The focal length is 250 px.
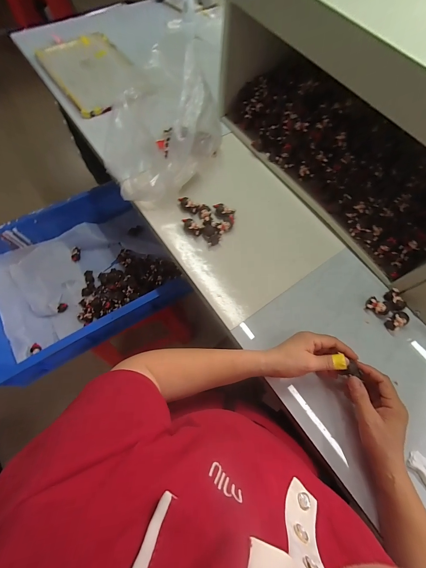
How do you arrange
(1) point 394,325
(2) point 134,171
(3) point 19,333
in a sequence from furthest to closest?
(3) point 19,333, (2) point 134,171, (1) point 394,325

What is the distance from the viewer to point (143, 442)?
7.03 inches

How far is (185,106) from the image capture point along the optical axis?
46.0 centimetres

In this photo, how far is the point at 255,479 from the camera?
217 mm

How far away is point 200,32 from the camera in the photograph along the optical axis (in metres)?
0.815

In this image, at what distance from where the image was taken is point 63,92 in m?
0.641

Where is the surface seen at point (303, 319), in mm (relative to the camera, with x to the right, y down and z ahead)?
(168, 66, 470)

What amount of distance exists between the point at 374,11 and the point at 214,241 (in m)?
0.539

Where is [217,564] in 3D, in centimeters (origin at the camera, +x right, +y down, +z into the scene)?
(0.2, 15.1, 13.6)

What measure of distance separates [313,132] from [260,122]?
0.437 feet

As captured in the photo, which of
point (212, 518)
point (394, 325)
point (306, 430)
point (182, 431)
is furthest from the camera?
point (394, 325)

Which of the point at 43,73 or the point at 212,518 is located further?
the point at 43,73

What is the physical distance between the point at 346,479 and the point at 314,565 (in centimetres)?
22.1

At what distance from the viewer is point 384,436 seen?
1.082 ft

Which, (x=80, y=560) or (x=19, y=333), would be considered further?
(x=19, y=333)

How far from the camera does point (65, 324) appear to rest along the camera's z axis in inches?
27.74

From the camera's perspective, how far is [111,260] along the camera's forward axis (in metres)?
0.822

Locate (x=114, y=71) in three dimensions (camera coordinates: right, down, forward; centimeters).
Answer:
(-29.3, -62.9, 74.6)

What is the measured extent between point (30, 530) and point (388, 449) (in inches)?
15.21

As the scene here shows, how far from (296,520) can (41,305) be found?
2.469ft

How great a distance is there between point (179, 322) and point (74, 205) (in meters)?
0.520

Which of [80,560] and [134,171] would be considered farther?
[134,171]

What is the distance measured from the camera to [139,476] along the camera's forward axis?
0.158 meters
